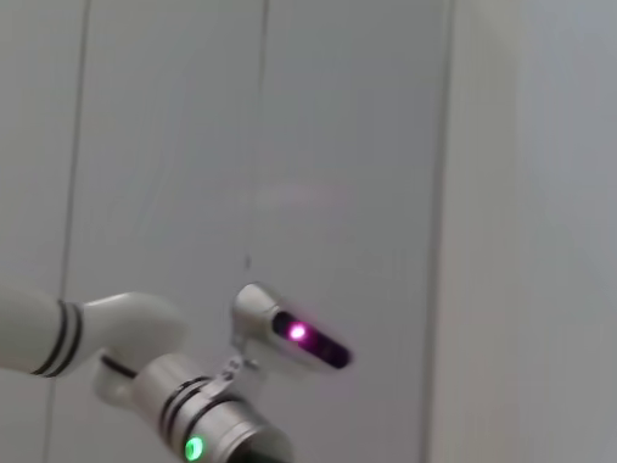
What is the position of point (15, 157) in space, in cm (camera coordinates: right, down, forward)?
(-60.7, -15.2, 151.6)

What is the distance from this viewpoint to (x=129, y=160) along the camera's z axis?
4.982 ft

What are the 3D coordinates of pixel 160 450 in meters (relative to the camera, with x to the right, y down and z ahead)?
(-0.300, 0.441, 1.489)

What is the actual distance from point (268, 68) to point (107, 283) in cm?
55.4

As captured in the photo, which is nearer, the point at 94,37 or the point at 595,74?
the point at 595,74

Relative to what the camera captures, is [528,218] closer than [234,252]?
Yes

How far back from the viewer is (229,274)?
1.501m

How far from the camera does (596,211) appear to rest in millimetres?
853

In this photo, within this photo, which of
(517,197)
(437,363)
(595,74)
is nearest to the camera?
(595,74)

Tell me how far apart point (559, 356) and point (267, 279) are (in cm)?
69.8

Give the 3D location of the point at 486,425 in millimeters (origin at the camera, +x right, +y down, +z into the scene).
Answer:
(279, 306, 1177)

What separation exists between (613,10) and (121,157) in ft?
3.289

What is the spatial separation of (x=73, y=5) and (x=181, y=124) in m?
0.342

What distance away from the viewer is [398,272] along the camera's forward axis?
4.930ft

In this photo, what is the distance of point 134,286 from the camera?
1.499 meters

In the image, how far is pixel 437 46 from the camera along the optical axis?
5.055ft

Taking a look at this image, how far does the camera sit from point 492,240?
47.57 inches

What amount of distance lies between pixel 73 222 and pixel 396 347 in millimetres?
707

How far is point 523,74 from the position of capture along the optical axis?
105.6cm

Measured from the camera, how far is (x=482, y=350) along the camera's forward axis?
1.213m

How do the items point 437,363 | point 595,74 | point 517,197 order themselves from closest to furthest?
point 595,74
point 517,197
point 437,363

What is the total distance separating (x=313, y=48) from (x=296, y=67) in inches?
2.14
